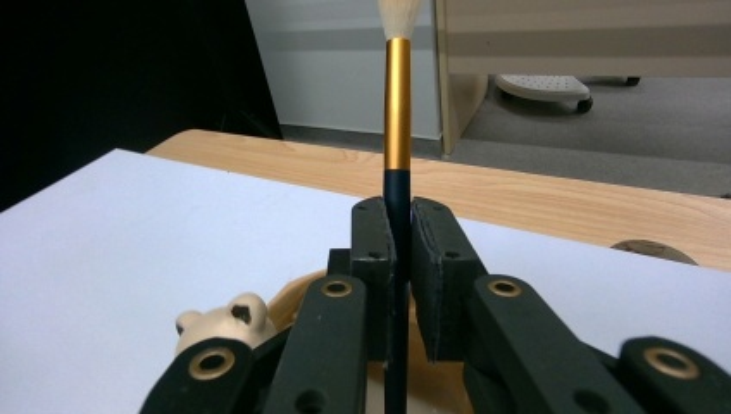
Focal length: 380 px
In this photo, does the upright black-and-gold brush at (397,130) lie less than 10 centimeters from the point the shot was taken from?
yes
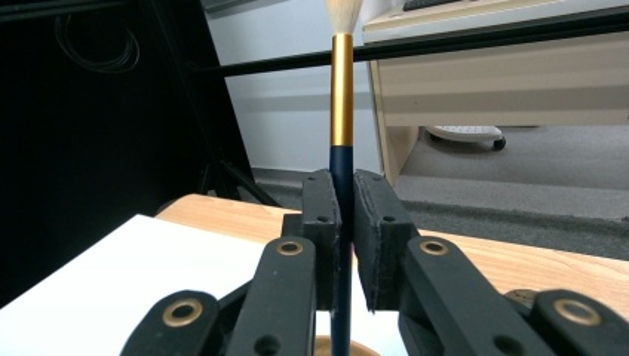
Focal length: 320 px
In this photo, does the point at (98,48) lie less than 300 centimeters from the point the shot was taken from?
yes
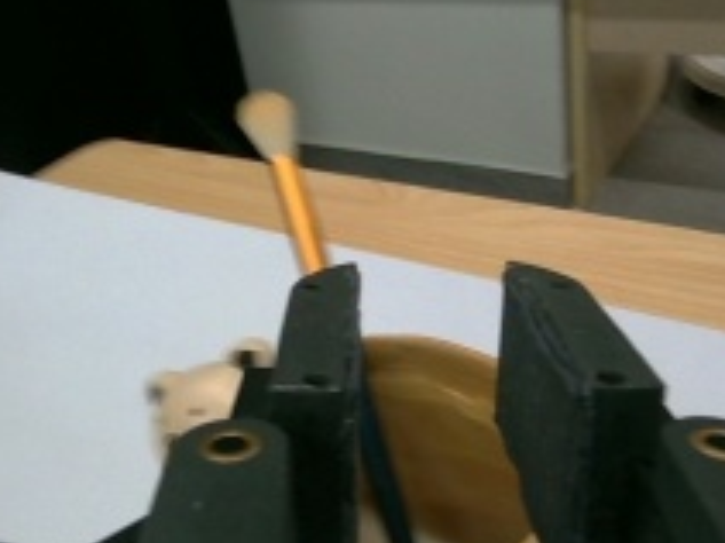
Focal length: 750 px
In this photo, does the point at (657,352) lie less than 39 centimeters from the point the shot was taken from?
yes
